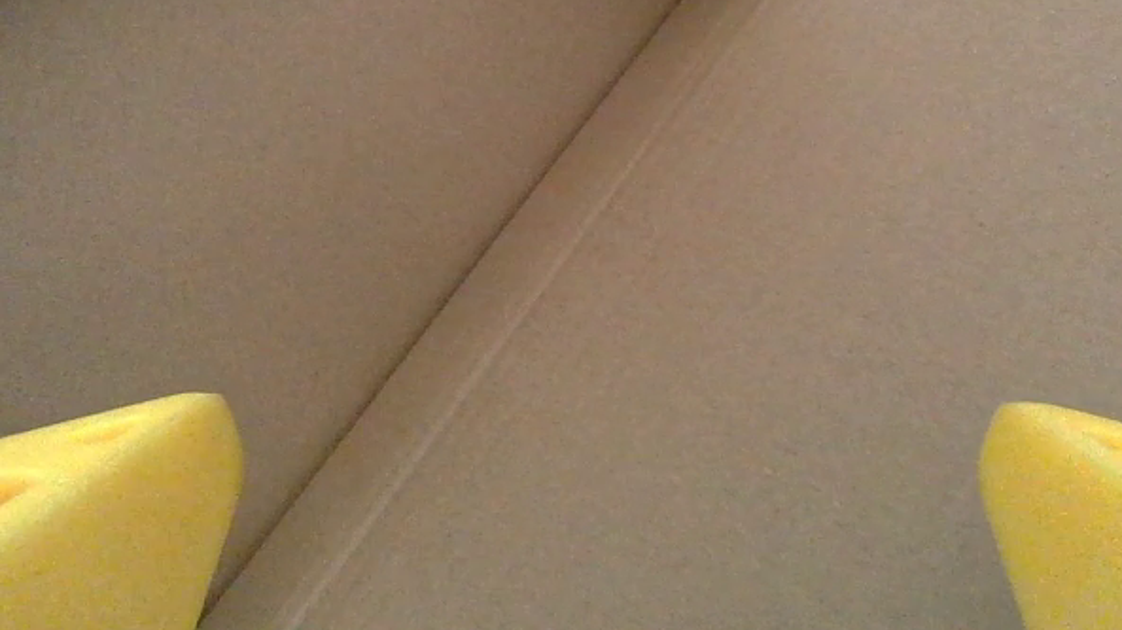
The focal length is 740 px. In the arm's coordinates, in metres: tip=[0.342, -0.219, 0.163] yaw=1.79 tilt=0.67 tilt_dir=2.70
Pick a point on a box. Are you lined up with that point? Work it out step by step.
Box: pixel (494, 74)
Spot straight below the gripper: (403, 299)
Error right in the picture ~ 0.027 m
Error up in the picture ~ 0.073 m
Picture right, in the arm's axes = (cos(yaw), sin(yaw)) = (cos(1.79), sin(1.79)) = (-0.217, 0.976)
Picture up, in the arm's axes = (-sin(yaw), cos(yaw)) = (-0.976, -0.217)
Move = error right * picture right + error up * picture up = 0.027 * (-0.217, 0.976) + 0.073 * (-0.976, -0.217) = (-0.077, 0.011) m
Target = tip + move = (0.342, -0.219) + (-0.077, 0.011) = (0.265, -0.208) m
Length of the move = sqrt((-0.077)**2 + 0.011**2) = 0.078 m
Lined up (within 0.02 m)? 0.078 >= 0.02, so no
